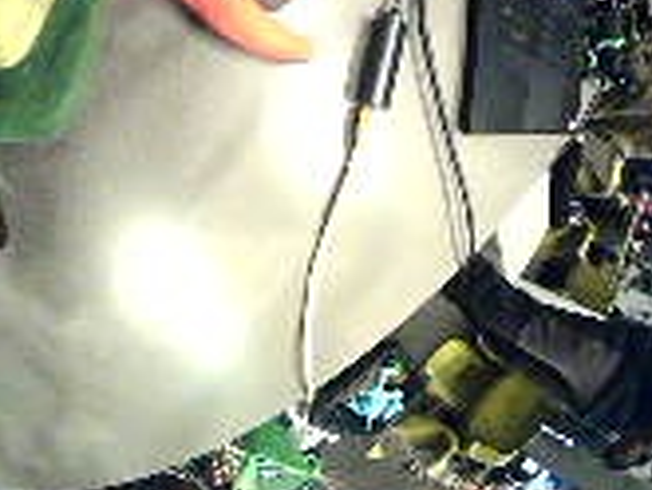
The distance between the lens and pixel <337, 270> is 0.23 meters.
From where the picture was taken, pixel <377, 116> is about 0.17 meters away.
The straight-line distance between pixel <484, 298> and pixel <519, 152> is 0.54 meters.
